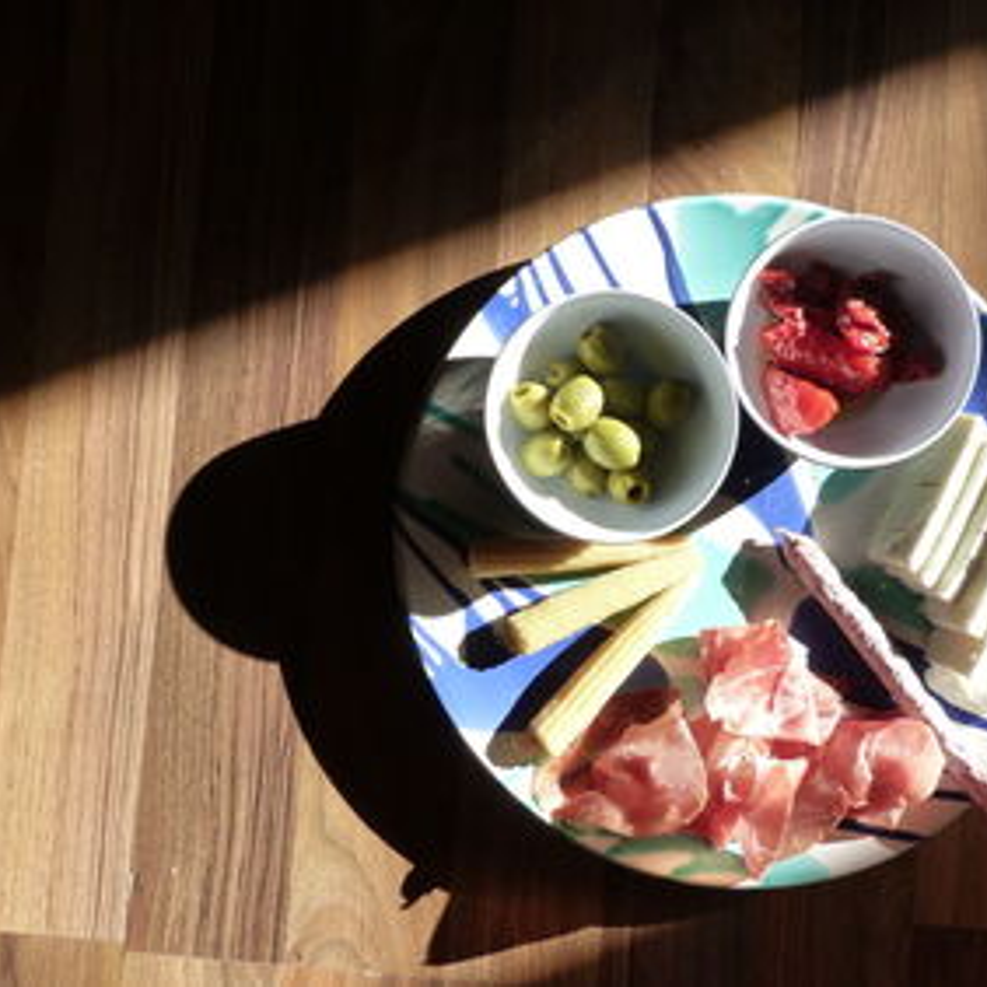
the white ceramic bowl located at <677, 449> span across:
3.6 in
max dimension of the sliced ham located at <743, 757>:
5.9 in
